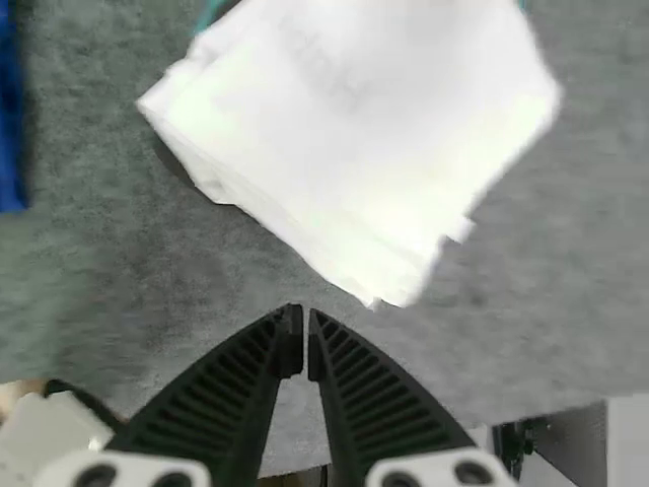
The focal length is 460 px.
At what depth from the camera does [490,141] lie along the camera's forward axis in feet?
0.72

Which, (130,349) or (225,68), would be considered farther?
(130,349)

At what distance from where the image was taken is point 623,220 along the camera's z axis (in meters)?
0.34

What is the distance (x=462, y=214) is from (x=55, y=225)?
211mm

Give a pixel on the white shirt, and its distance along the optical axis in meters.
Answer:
(355, 132), 0.204 meters

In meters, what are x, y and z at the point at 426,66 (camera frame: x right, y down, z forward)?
(0.041, -0.080, 0.207)

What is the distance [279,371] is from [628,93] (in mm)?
323

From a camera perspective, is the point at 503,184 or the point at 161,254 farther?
the point at 503,184

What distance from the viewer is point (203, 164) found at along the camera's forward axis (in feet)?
0.70

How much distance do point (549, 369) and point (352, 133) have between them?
0.831 feet

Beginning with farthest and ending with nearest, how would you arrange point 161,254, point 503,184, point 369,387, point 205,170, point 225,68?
point 503,184, point 161,254, point 205,170, point 225,68, point 369,387

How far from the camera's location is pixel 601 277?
0.34 meters

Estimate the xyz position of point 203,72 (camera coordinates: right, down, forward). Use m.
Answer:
(-0.055, -0.072, 0.192)

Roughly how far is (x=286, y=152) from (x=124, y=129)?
0.10 meters

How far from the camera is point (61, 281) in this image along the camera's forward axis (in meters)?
0.25

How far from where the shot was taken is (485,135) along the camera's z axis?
0.22 m

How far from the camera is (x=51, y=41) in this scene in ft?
0.73

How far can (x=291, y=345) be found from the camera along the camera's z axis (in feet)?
0.40
